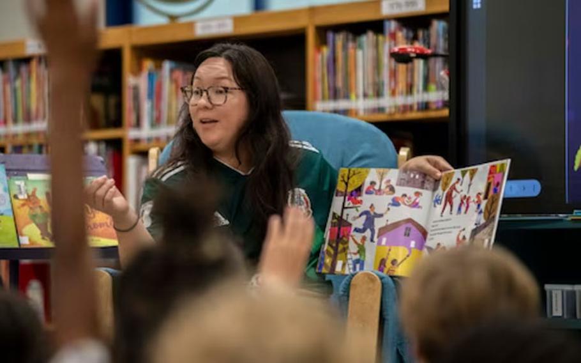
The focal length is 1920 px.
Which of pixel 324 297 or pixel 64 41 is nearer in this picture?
pixel 64 41

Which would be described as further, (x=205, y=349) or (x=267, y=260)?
(x=267, y=260)

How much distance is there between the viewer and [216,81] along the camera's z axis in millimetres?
5184

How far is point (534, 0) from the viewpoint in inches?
194

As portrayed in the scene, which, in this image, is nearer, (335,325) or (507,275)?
(335,325)

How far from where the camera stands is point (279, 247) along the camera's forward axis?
2.49 m

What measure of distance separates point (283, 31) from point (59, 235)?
6652 millimetres

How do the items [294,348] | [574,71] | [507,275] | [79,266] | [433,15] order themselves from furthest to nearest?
[433,15] → [574,71] → [507,275] → [79,266] → [294,348]

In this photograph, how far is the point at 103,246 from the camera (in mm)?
5445

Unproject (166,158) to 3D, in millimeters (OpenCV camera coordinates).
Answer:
(-387, -71, 5989)

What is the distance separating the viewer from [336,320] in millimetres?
1660

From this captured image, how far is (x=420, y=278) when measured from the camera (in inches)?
87.8

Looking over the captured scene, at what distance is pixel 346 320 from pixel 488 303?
7.39 feet

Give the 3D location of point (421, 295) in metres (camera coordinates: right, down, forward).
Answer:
(0.15, 0.13, 2.19)

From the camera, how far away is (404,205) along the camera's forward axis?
483 cm

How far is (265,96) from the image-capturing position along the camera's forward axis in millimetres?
5256

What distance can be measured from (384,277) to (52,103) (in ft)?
8.71

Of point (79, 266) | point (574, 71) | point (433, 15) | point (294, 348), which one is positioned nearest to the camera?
point (294, 348)

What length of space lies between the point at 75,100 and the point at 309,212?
3.41 meters

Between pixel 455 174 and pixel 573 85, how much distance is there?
399 mm

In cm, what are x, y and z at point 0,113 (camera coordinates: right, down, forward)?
(-149, -35, 987)

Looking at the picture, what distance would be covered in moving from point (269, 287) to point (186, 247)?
0.32ft

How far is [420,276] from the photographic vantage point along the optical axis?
2238 millimetres
